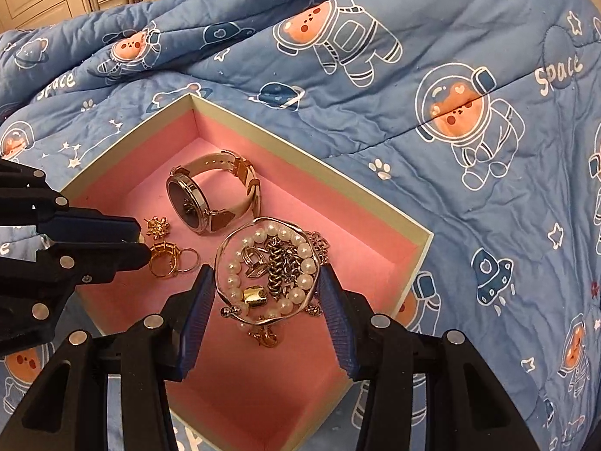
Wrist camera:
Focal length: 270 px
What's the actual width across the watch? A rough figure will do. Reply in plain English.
About 6 centimetres.
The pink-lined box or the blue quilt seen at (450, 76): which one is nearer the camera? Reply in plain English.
the pink-lined box
